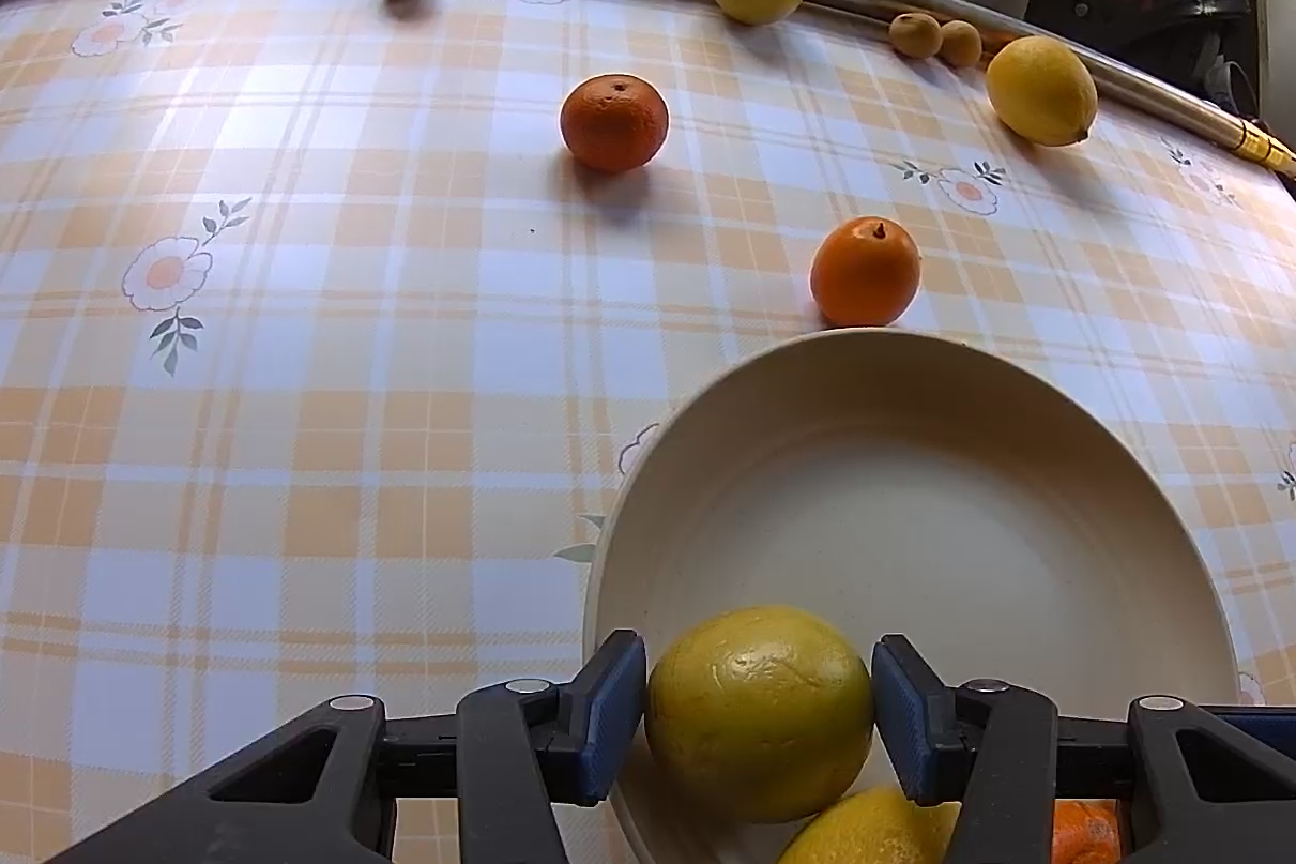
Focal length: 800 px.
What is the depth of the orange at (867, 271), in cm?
25.5
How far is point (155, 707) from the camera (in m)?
0.14
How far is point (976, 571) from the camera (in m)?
0.23
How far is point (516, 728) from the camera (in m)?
0.09
